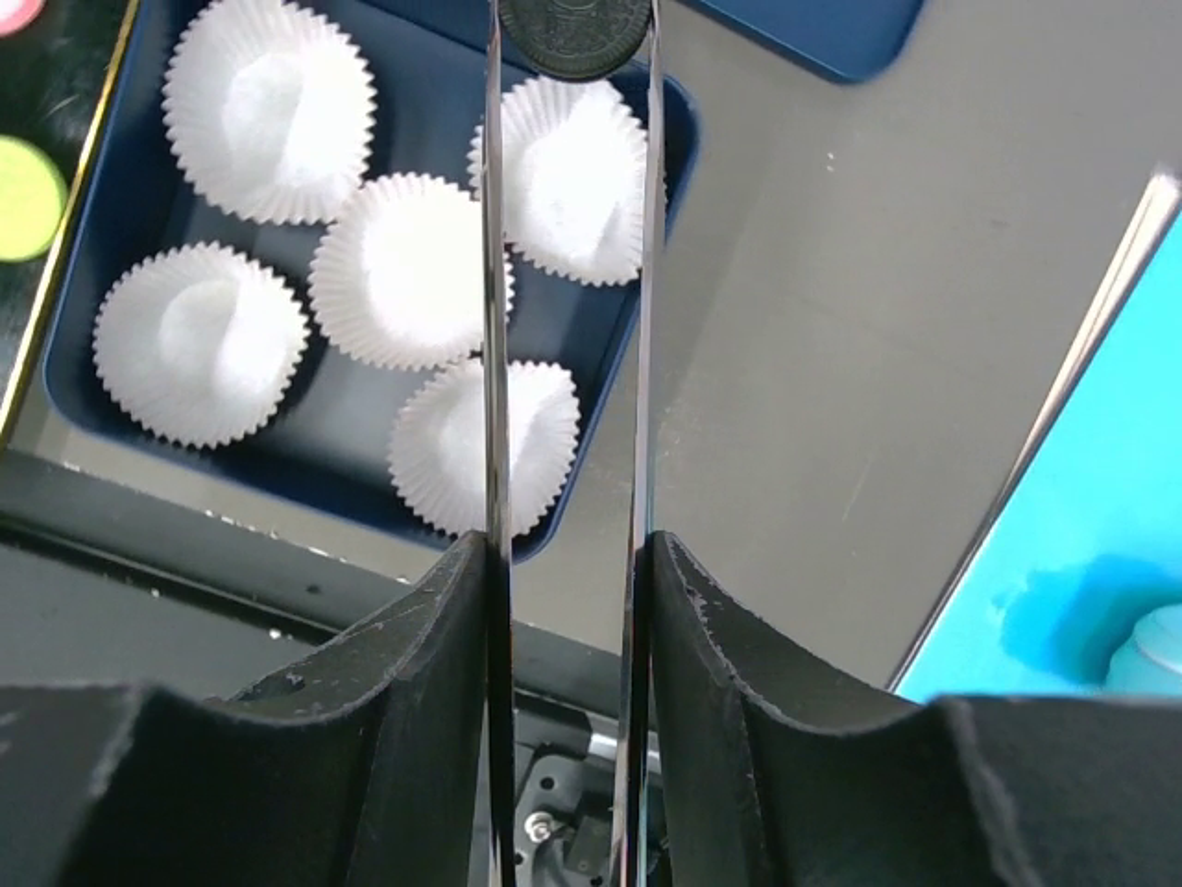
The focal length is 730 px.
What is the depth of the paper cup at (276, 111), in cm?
25.3
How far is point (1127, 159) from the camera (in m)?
0.323
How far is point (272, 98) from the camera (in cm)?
26.7
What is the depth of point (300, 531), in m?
0.313
